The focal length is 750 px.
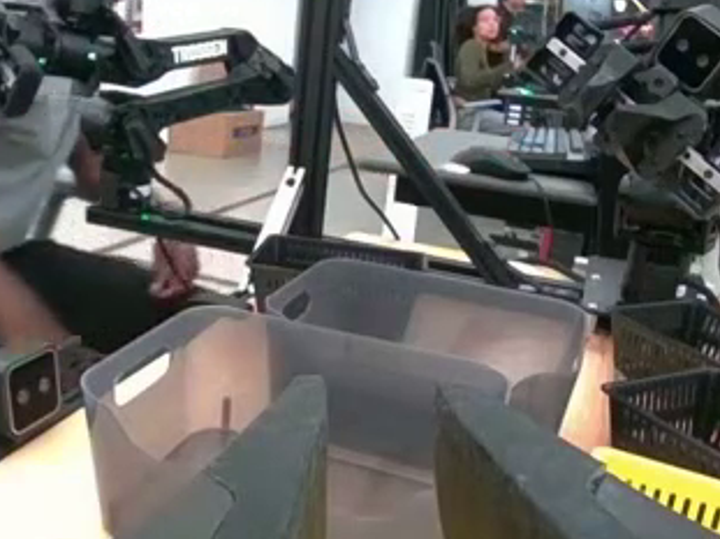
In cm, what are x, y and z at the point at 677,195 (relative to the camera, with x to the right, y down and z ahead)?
(22.8, -5.3, 55.3)

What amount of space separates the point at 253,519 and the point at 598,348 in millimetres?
661

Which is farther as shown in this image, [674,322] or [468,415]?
[674,322]

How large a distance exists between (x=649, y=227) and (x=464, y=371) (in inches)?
16.20

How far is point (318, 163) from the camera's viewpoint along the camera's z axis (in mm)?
800

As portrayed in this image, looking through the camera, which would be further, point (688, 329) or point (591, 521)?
point (688, 329)

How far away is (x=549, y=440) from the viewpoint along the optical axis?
0.273 ft

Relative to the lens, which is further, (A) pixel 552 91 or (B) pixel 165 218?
(B) pixel 165 218

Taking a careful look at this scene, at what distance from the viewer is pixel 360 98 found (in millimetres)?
767

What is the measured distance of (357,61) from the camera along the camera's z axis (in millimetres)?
774

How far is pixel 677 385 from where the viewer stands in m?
0.531

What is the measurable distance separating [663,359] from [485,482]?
55.3 centimetres

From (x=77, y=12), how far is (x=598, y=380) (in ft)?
1.663

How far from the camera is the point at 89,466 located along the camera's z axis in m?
0.394

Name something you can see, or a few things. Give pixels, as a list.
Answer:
- person (21, 207)

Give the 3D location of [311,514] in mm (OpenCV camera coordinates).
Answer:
(-5, 27, 81)

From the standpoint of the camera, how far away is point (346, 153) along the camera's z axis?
2.795 feet

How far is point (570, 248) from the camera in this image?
1.080 meters
